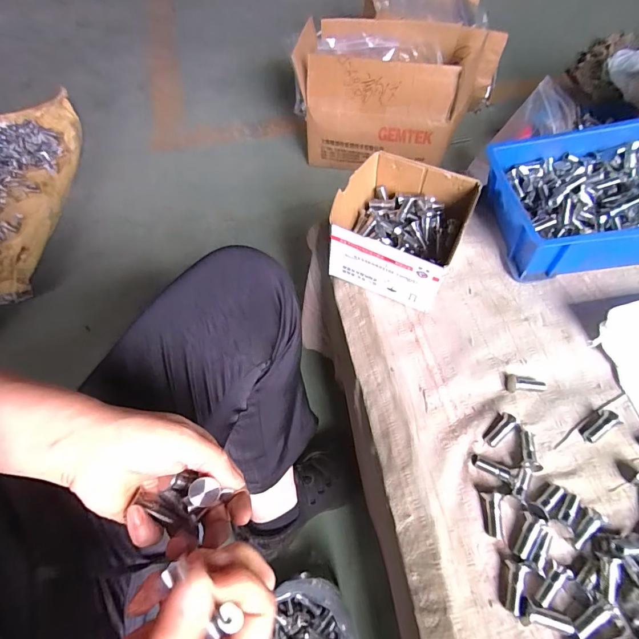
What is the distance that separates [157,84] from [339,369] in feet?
4.246

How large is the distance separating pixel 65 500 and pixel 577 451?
46.1 cm

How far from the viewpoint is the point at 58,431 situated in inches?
9.76

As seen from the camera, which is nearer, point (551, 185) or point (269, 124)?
point (551, 185)

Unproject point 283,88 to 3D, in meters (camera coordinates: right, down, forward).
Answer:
(-0.115, -0.733, 1.251)

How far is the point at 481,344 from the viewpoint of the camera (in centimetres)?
43.5

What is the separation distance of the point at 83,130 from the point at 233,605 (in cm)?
141.3

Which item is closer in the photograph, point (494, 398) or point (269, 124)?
point (494, 398)

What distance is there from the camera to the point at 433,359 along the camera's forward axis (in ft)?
1.406

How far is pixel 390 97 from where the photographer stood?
0.915m

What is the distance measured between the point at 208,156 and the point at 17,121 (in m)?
0.605

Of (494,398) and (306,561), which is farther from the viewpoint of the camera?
(306,561)

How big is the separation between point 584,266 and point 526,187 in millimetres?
121

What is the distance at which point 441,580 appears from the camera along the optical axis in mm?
319

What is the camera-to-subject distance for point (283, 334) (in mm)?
405

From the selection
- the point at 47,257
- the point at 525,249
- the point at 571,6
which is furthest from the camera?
the point at 571,6

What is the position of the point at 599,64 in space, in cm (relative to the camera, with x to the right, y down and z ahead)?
(92.1, -83.8, 129.7)

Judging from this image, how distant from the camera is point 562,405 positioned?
40.0cm

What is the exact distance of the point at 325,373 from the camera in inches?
29.14

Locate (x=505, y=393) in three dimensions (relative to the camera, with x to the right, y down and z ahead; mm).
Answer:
(193, 77, 409)

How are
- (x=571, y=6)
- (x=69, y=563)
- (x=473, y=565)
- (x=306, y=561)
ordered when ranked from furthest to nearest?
1. (x=571, y=6)
2. (x=306, y=561)
3. (x=473, y=565)
4. (x=69, y=563)

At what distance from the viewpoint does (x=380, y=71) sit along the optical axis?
0.874m

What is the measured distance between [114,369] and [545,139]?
56.7 cm
